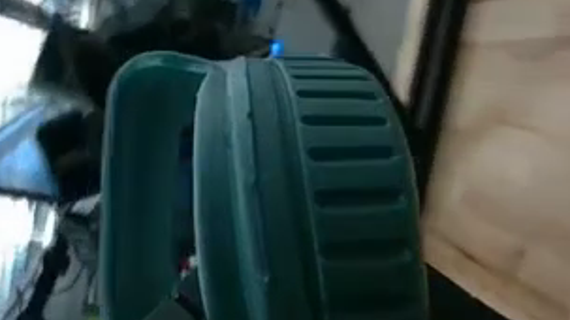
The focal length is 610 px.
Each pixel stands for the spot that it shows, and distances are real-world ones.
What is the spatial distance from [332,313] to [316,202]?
1.3 centimetres

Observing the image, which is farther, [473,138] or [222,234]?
[473,138]

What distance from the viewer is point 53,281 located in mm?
1171

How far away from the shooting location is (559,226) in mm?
495

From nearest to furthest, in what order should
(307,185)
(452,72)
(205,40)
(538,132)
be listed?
(307,185) → (205,40) → (538,132) → (452,72)

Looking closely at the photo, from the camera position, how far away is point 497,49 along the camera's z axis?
0.627 m

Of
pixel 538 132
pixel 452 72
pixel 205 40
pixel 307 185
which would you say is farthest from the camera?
pixel 452 72

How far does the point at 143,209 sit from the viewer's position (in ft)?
0.464

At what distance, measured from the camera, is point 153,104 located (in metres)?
0.137

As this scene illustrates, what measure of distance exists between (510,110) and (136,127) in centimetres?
51.3

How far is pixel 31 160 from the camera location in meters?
1.096

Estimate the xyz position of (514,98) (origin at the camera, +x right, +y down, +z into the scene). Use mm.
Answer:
(214, -58, 586)

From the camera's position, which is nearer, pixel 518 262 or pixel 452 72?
pixel 518 262

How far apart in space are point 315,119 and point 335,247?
18 millimetres

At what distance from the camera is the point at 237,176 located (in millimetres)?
75

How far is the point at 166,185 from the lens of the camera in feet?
0.468

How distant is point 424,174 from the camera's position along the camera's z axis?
2.412 ft

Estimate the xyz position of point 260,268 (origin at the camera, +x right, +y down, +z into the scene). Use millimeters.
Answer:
(-3, 12, 68)

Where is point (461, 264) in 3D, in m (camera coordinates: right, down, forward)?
(0.176, 0.104, 0.629)

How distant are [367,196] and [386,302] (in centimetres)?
1.2

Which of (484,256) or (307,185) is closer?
(307,185)

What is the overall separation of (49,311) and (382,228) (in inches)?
47.28

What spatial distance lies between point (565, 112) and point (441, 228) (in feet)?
0.701
